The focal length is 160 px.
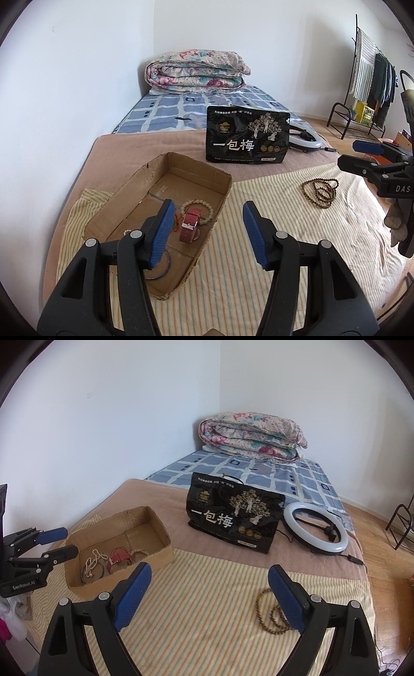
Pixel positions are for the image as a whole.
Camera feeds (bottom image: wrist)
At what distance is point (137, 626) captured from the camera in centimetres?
22.5

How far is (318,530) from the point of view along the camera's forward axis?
430mm

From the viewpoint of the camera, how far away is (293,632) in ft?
0.695

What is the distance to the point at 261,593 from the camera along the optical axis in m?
0.282

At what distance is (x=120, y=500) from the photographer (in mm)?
548

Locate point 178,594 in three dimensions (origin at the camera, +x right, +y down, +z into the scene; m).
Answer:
(-0.060, 0.149, 0.288)

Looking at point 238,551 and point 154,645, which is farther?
point 238,551

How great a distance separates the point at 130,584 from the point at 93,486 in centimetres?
59.5

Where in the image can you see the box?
(157, 539)

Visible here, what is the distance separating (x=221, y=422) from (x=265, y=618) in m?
1.072

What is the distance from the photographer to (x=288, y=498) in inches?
24.11

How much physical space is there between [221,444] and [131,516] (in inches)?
34.04

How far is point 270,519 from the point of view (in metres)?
0.332

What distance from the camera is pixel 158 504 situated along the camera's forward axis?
1.741ft

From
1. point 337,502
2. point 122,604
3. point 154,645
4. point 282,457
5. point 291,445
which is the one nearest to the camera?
point 122,604

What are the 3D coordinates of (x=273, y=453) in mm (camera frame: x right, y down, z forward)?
(434, -443, 935)

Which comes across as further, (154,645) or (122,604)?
(154,645)

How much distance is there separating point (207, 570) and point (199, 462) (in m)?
0.754
